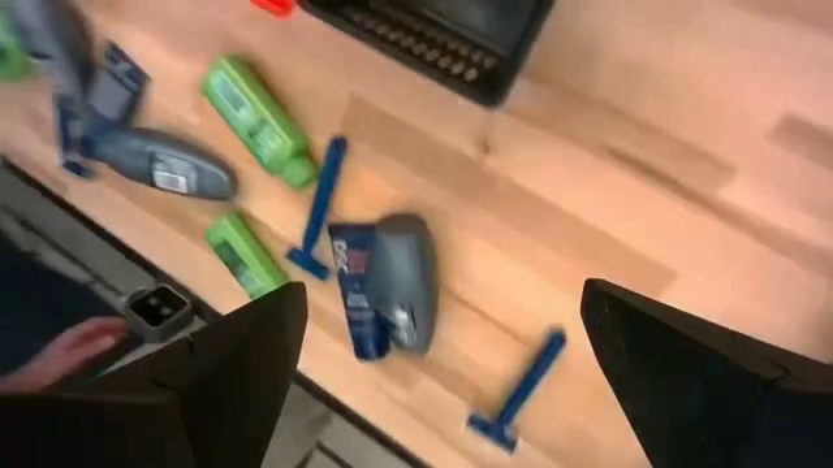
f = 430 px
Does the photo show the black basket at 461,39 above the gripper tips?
Yes.
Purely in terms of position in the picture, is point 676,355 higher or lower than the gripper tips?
Point 676,355 is lower in the picture.
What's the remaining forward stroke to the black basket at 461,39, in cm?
About 14.1 centimetres along the axis.
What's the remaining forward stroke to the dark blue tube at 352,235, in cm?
About 18.9 centimetres along the axis.
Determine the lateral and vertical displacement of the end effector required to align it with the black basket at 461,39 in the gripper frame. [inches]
Move 0.5 inches right and 2.8 inches up.
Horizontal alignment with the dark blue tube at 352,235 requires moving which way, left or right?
Left!
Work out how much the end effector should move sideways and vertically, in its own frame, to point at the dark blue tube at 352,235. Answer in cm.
You'd move 5.6 centimetres left and 5.4 centimetres down.
